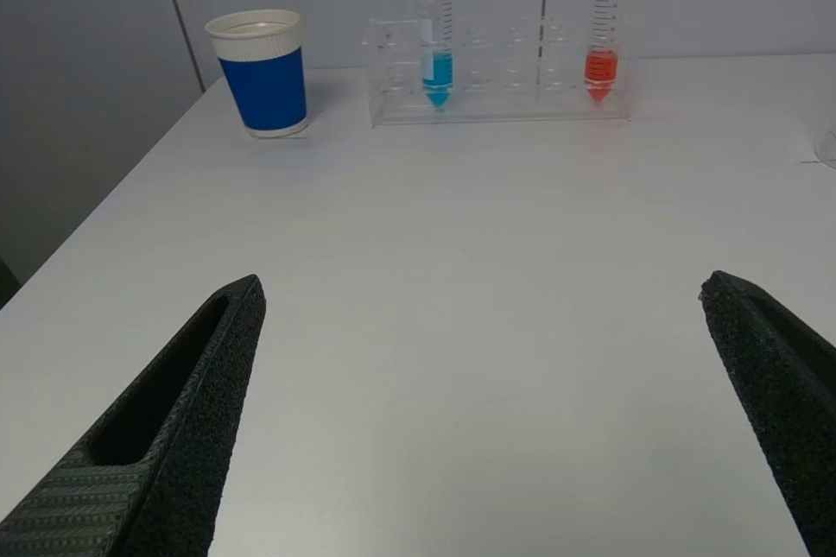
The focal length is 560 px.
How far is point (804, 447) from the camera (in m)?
0.09
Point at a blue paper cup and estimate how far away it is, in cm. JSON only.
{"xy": [257, 35], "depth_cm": 45.0}
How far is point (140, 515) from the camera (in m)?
0.07
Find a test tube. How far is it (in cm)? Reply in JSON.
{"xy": [603, 59], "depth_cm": 49.6}
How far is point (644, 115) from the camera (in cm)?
52.5
